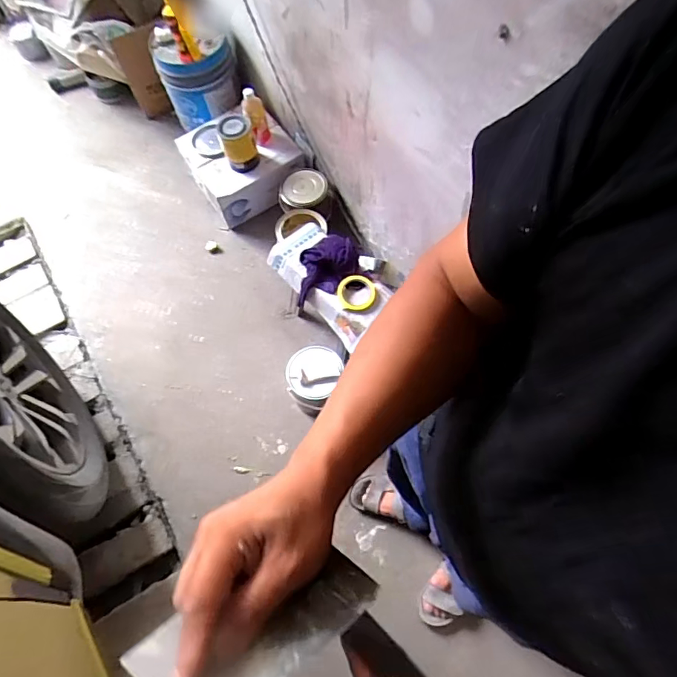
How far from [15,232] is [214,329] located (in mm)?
887

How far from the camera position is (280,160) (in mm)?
1571

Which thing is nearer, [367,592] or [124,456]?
[367,592]

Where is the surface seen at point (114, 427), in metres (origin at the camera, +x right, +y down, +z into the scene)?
(-0.674, 0.267, 1.420)

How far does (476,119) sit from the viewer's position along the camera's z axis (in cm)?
83.0

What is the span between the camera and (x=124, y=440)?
1400 millimetres

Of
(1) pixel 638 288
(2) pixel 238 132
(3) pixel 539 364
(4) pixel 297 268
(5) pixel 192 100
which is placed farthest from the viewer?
(5) pixel 192 100

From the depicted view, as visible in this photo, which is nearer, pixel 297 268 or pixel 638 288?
pixel 638 288

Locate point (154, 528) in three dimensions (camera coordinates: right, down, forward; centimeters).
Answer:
(-50.9, 52.4, 130.2)

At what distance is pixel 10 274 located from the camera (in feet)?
5.333

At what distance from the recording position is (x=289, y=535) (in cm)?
28.0

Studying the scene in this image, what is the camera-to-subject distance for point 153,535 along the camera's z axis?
1.298 meters

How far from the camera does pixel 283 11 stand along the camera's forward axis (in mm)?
1179

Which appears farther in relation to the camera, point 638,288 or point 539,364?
point 539,364

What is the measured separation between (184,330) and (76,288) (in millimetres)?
446

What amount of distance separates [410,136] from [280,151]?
2.286 ft

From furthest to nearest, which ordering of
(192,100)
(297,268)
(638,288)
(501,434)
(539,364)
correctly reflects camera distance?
(192,100) → (297,268) → (501,434) → (539,364) → (638,288)

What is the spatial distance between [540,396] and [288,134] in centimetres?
155.1

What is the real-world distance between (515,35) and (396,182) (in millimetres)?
554

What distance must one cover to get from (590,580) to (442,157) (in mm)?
862

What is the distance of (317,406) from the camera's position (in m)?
1.252

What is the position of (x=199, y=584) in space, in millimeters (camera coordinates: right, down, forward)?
(-76, 134, 257)

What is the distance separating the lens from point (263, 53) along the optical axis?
4.887 ft
